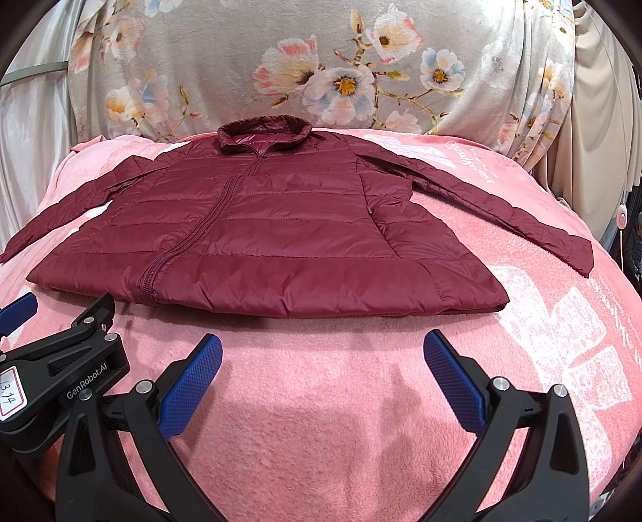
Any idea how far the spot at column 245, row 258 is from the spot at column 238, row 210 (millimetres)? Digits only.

103

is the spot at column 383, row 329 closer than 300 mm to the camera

yes

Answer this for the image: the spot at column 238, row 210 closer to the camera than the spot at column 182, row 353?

no

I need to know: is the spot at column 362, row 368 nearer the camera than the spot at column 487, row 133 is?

yes

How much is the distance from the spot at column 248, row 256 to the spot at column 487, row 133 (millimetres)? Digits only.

909

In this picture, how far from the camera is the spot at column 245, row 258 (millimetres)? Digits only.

170

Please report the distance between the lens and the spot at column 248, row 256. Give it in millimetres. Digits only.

175

